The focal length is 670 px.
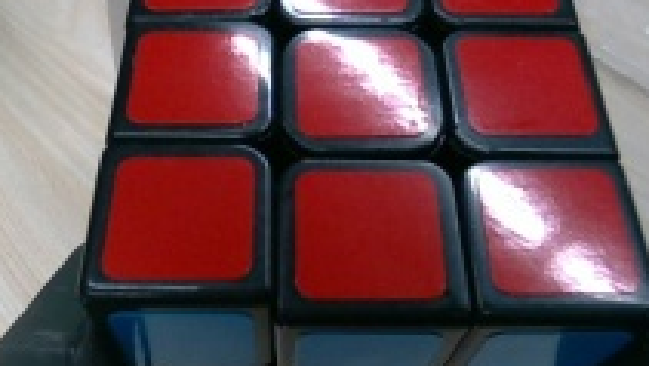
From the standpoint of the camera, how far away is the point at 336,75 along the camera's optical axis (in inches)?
3.23

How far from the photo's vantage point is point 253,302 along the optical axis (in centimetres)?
6.7

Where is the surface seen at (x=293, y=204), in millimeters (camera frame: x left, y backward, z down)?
(3, -72, 2)

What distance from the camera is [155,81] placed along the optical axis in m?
0.08

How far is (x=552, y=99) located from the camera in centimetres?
8.1

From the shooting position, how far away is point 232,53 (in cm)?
8.3

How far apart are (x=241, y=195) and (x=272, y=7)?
29 mm

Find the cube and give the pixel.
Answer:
(370, 152)

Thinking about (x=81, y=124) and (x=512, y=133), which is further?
(x=81, y=124)

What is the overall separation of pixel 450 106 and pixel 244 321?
35 millimetres

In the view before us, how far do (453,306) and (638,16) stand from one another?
1.142 feet

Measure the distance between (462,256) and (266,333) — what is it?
0.074 ft

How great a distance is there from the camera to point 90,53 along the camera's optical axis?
316 millimetres

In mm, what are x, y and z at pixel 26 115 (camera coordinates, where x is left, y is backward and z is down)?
(131, -288, -30)

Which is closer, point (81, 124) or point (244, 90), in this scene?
point (244, 90)

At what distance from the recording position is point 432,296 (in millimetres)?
68

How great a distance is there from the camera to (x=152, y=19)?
3.35 inches
